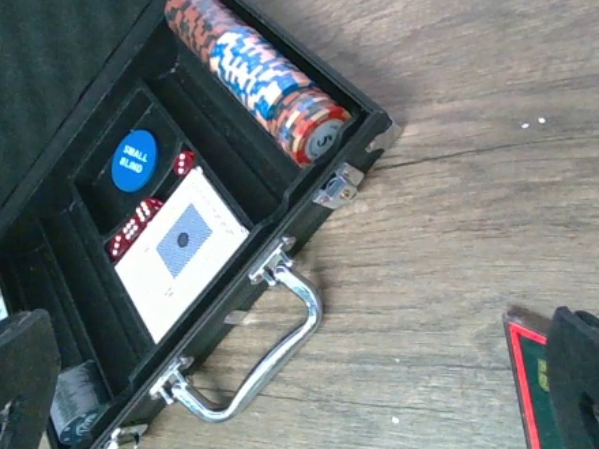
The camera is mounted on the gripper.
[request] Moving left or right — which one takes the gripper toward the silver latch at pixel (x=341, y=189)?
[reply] right
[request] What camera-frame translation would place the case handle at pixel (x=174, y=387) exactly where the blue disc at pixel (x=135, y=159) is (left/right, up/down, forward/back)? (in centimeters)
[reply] 5 cm left, then 13 cm up, then 10 cm forward
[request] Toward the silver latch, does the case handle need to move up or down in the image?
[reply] up
